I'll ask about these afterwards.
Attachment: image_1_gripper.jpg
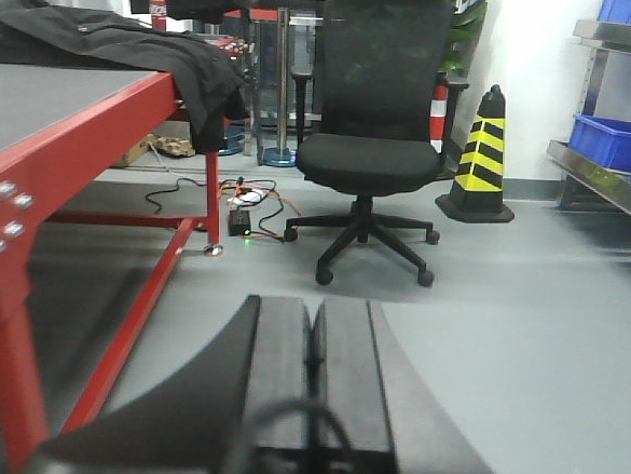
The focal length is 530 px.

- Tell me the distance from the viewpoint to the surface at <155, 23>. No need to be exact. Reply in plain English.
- The distance between the camera and the surface at <155, 23> comes out to 1.9 meters.
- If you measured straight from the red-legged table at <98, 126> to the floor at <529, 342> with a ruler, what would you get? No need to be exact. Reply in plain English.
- Taking depth into account, the red-legged table at <98, 126> and the floor at <529, 342> are 1.4 meters apart.
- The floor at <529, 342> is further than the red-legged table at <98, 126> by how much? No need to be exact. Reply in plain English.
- Subtracting the depth of the red-legged table at <98, 126> from that of the floor at <529, 342> gives 0.8 meters.
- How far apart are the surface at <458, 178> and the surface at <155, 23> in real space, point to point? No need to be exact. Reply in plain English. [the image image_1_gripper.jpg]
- The surface at <458, 178> and the surface at <155, 23> sit about 1.5 meters from each other.
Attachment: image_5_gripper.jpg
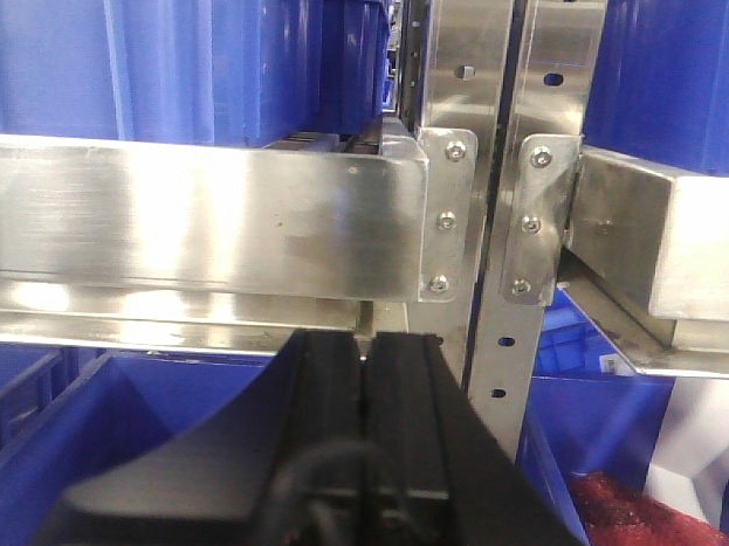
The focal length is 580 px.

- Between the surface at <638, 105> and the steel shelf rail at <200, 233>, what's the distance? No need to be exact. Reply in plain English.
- From the surface at <638, 105> to the steel shelf rail at <200, 233> it is 0.4 meters.
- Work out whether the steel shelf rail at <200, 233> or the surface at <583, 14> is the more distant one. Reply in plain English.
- In this photo, of the steel shelf rail at <200, 233> and the surface at <583, 14>, the more distant one is the surface at <583, 14>.
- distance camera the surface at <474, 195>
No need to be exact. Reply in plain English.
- The surface at <474, 195> lies at roughly 0.4 meters from the camera.
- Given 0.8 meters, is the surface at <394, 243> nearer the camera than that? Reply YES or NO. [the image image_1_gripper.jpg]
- NO
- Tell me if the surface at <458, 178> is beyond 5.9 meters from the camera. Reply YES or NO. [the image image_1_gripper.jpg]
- NO
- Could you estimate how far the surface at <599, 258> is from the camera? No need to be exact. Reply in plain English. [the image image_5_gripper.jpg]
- The surface at <599, 258> has a depth from the camera of 0.4 meters.
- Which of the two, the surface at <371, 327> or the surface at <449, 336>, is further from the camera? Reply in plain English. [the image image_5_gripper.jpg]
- Between the surface at <371, 327> and the surface at <449, 336>, the more distant from the lens is the surface at <449, 336>.
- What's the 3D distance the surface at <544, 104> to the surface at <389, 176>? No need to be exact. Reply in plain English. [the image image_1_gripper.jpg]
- The Euclidean distance from the surface at <544, 104> to the surface at <389, 176> measures 1.3 meters.
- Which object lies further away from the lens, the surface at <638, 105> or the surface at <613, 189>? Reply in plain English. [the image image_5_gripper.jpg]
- Of the pair the surface at <638, 105> and the surface at <613, 189>, the one farther out is the surface at <638, 105>.
